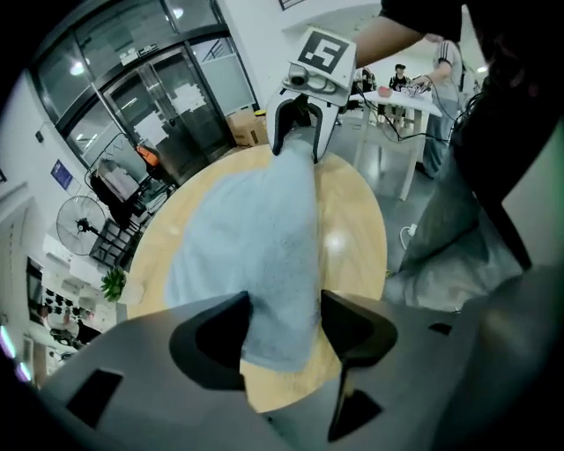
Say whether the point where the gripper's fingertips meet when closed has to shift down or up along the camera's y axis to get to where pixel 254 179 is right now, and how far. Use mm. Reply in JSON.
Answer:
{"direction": "up", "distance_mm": 153}

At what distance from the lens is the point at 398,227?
823 millimetres

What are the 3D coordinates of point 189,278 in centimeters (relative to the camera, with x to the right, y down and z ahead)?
(-13.9, 7.7, 16.6)

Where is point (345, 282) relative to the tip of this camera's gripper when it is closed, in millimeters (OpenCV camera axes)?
(55, 2, 11)

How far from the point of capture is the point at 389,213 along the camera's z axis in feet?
2.977

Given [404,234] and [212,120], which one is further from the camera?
[212,120]

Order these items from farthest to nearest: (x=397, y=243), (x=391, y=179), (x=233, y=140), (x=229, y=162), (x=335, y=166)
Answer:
(x=233, y=140), (x=391, y=179), (x=397, y=243), (x=229, y=162), (x=335, y=166)

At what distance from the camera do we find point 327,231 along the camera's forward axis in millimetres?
159

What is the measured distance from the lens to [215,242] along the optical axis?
194 millimetres

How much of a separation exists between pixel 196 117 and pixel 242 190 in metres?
3.012

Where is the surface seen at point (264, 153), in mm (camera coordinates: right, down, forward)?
(-51, -207, 344)

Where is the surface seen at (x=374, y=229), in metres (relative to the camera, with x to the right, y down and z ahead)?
(0.111, 0.003, 0.142)

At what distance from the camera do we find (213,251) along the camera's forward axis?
184 millimetres

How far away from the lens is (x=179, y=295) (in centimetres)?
15.5

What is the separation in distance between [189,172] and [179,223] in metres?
2.867

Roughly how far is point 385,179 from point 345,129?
1589mm

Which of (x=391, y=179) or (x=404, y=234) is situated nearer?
(x=404, y=234)

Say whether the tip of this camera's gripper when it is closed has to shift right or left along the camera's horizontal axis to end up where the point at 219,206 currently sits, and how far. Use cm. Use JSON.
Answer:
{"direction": "left", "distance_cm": 13.2}

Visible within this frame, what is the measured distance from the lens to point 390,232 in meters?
0.827

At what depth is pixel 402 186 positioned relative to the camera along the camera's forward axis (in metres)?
1.009

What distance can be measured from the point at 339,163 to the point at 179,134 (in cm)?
304.2

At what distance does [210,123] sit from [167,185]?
149.9 cm

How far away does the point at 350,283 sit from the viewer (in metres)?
0.118

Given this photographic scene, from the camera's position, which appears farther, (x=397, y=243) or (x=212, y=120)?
(x=212, y=120)

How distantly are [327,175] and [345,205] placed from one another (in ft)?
0.246

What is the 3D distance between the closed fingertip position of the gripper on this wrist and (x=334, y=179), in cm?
18.4

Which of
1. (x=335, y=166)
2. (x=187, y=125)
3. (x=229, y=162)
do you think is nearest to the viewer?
(x=335, y=166)
